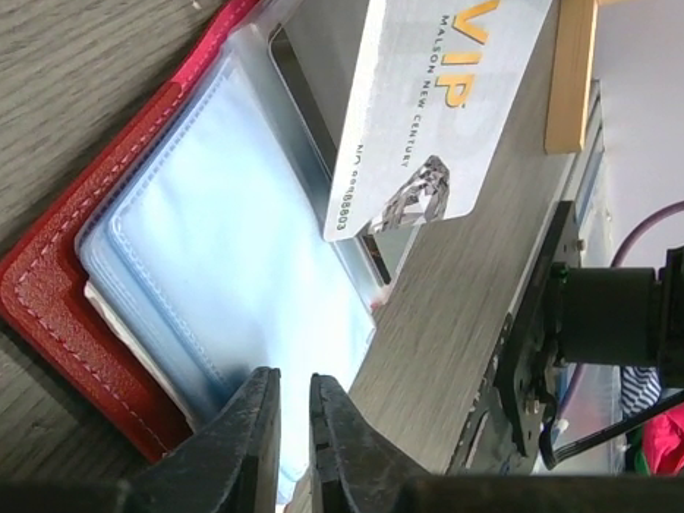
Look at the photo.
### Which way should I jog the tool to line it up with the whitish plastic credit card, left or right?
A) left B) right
B)

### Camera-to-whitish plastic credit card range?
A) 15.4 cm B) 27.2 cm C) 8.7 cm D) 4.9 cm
A)

